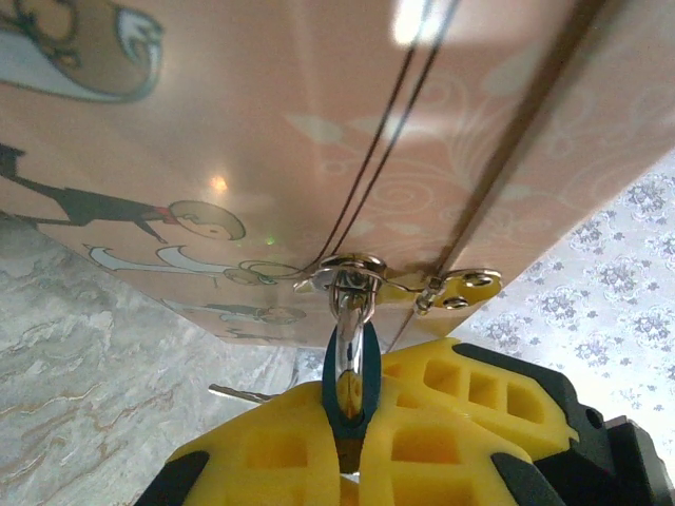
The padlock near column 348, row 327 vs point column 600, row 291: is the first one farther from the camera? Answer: no
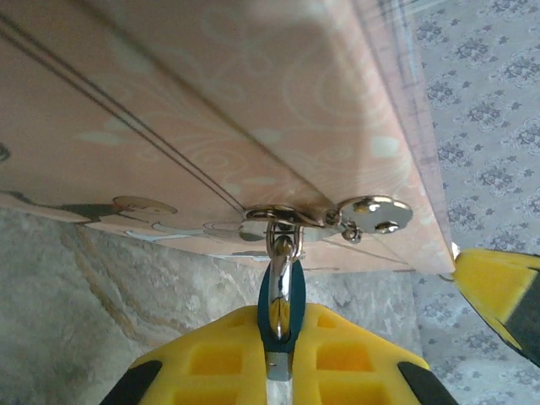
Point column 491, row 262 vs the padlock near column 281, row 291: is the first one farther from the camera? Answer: yes
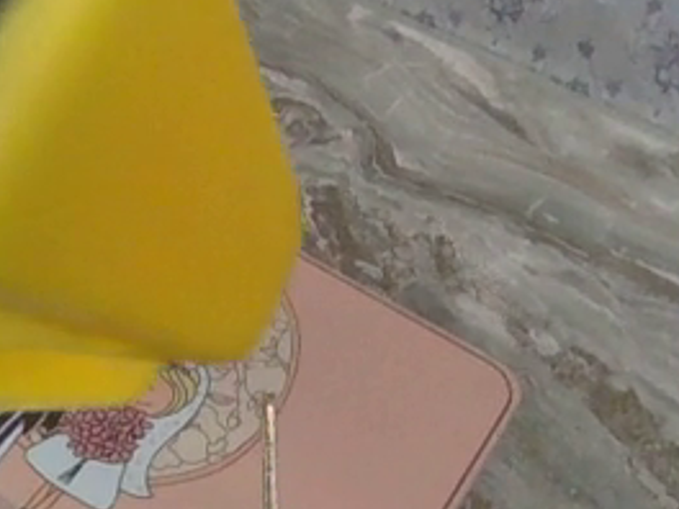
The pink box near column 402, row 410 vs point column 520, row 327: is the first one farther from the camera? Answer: no
